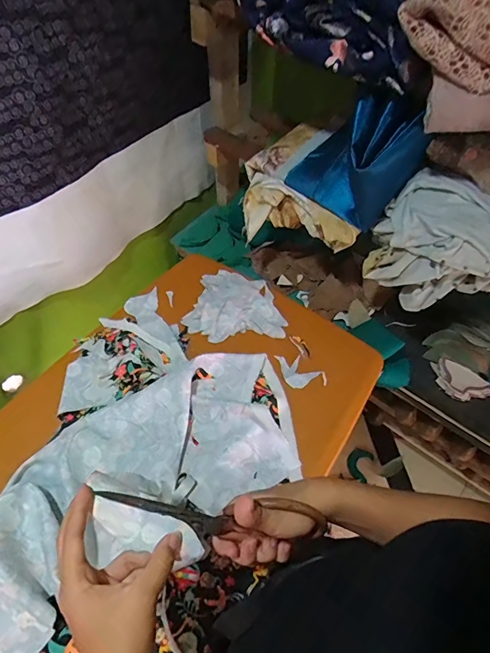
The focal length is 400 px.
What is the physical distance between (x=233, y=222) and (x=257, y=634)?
90.4 cm

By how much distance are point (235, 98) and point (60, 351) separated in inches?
29.52

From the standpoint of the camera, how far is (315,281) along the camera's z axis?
966 mm

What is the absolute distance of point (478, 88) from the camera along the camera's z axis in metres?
0.48

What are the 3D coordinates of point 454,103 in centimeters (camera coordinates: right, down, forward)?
(26.5, -28.2, 50.0)

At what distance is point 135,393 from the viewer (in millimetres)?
650

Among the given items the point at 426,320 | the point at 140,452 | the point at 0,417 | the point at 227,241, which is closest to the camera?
the point at 140,452

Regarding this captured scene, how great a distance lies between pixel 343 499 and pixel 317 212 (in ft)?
1.67

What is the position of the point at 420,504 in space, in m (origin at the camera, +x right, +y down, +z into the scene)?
(0.160, 0.163, 0.363)

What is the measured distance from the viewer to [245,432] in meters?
0.62

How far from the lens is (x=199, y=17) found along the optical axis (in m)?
0.70

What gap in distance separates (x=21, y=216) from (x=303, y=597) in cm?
74.8

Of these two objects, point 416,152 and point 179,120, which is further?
point 179,120

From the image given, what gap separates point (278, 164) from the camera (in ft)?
2.40

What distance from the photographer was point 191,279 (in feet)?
2.77

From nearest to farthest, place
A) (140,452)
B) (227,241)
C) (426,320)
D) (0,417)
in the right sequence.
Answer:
(140,452)
(0,417)
(426,320)
(227,241)

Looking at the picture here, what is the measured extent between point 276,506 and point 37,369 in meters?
0.88

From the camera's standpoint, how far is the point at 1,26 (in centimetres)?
55.8

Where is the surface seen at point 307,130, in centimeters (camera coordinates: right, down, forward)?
(11.9, -37.4, 75.4)

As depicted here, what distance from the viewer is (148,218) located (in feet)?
3.35

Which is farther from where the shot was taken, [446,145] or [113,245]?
[113,245]

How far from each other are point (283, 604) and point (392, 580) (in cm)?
11.3

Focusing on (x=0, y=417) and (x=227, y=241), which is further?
(x=227, y=241)
